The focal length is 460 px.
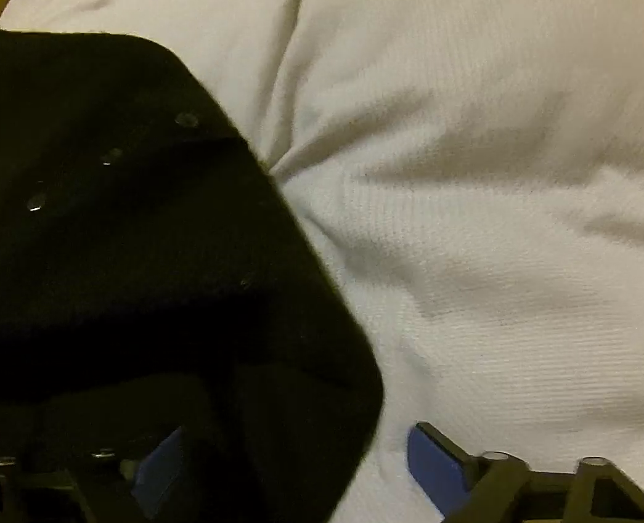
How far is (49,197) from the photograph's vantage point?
0.20 metres

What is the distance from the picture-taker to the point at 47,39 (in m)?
0.25

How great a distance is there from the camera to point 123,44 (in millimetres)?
243

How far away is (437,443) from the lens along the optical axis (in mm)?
109

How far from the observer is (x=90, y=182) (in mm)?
198

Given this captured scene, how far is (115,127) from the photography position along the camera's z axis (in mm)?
217

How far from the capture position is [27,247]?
0.608 ft
